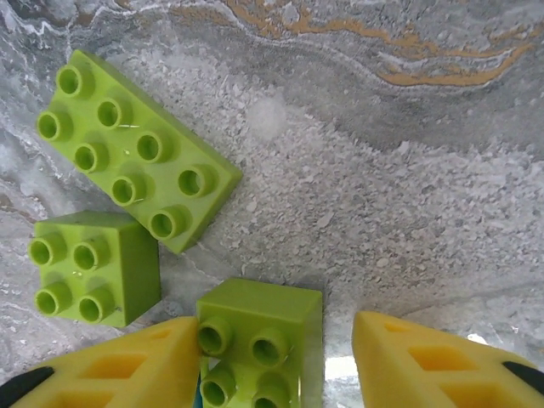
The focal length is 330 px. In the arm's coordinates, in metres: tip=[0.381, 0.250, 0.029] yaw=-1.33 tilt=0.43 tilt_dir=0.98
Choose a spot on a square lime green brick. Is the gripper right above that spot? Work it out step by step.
Square lime green brick: pixel (259, 341)
Spot straight below the gripper: (276, 330)
Error right in the image ≈ -0.002 m
Error up in the image ≈ 0.000 m
Image right, in the arm's axes = (cos(yaw), sin(yaw)) = (cos(-1.33), sin(-1.33)) = (0.238, -0.971)
Image up, in the arm's axes = (-sin(yaw), cos(yaw)) = (0.971, 0.238)
Move = error right × image right + error up × image up = -0.002 × (0.238, -0.971) + 0.000 × (0.971, 0.238) = (0.000, 0.002) m
Target = tip + move = (0.381, 0.250) + (0.000, 0.002) = (0.381, 0.252) m
Length of the move = √(0.000² + 0.002²) = 0.002 m
Lined up (within 0.02 m)? 0.002 < 0.02, so yes
